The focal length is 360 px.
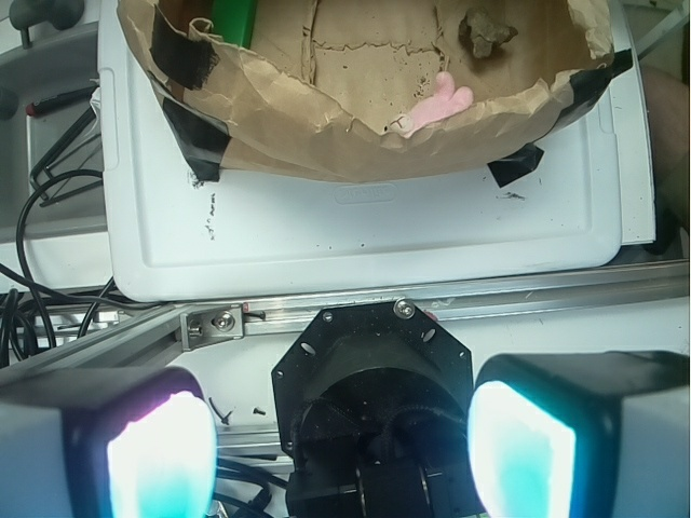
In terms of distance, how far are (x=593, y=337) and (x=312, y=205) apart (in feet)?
0.922

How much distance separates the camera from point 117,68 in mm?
286

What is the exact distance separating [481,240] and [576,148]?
12.4 cm

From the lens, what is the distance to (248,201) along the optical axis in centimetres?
29.2

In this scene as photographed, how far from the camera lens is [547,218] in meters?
0.301

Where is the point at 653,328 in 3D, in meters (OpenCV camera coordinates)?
(0.315, 0.063, 0.315)

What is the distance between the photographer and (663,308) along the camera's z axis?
0.317m

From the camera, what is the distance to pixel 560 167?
0.302 meters

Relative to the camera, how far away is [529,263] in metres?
0.297

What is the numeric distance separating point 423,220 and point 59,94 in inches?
14.22

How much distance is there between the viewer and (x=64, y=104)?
0.317m

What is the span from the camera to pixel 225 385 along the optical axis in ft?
0.969

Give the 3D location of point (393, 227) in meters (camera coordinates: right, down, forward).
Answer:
(0.054, -0.030, 0.296)

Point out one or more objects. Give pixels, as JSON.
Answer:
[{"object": "metal rail", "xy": [518, 302]}]

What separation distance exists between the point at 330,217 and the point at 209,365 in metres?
0.160
